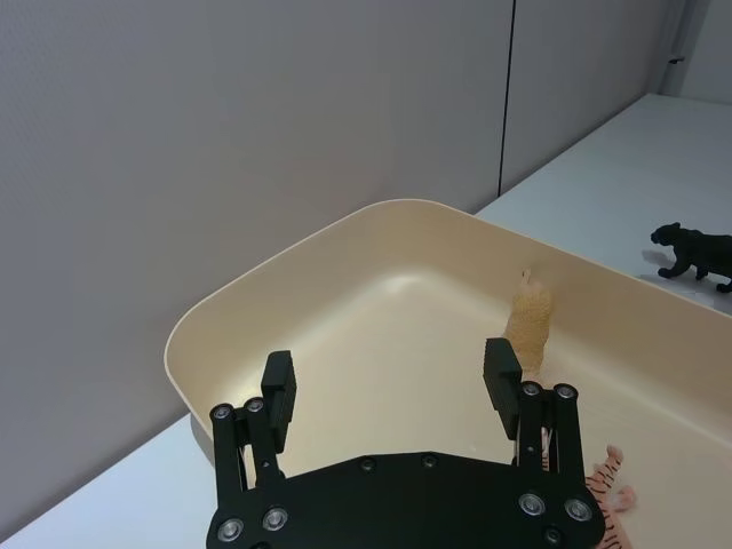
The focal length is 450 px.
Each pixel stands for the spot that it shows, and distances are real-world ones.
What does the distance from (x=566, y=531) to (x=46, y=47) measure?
25.7 centimetres

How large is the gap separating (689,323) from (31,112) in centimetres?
36.6

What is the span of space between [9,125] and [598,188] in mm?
557

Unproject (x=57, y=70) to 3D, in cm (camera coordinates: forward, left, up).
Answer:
(19.9, 13.8, 8.8)

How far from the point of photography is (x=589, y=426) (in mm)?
291

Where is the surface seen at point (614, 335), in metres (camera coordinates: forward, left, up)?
(0.308, -0.170, -0.047)

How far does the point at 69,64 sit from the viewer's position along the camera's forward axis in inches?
7.91

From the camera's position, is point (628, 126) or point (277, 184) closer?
point (277, 184)

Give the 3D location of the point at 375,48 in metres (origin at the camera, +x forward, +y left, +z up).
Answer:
(0.323, -0.006, 0.158)

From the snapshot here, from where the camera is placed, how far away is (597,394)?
308mm

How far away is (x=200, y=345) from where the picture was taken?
291 millimetres

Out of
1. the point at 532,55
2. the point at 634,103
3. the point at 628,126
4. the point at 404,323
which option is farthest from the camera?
the point at 634,103

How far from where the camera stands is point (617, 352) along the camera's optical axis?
0.311 metres

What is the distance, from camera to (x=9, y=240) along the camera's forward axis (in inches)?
8.32

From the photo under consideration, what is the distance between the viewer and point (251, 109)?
273 mm

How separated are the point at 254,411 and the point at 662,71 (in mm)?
892

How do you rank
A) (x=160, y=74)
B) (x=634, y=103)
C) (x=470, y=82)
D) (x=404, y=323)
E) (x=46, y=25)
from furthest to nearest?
(x=634, y=103)
(x=470, y=82)
(x=404, y=323)
(x=160, y=74)
(x=46, y=25)

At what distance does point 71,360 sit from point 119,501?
9.5 cm

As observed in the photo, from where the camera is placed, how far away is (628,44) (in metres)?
0.648

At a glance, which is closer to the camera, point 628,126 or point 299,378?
point 299,378

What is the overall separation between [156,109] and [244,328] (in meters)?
0.153

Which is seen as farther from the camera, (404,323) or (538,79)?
(538,79)

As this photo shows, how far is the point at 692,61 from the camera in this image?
722 millimetres
